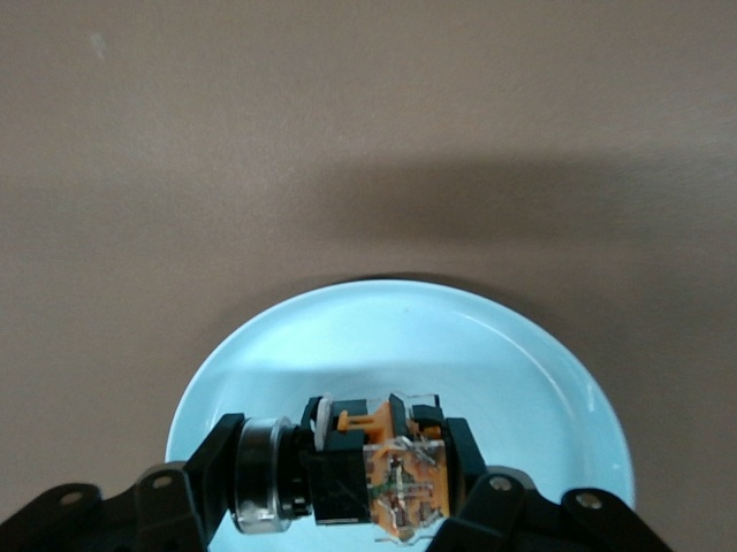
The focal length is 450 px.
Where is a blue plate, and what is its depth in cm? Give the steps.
Location: (370, 338)
Edge pixels: (204, 362), (608, 403)
Size in the image = √((608 - 204)² + (403 - 362)²) = 406 px
True size ≈ 15.5 cm
Distance from the camera = focal length × true size / size in the image = 450 × 15.5 / 406 = 17.2 cm
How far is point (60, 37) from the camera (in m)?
0.17
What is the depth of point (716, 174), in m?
0.16
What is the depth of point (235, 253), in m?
0.18
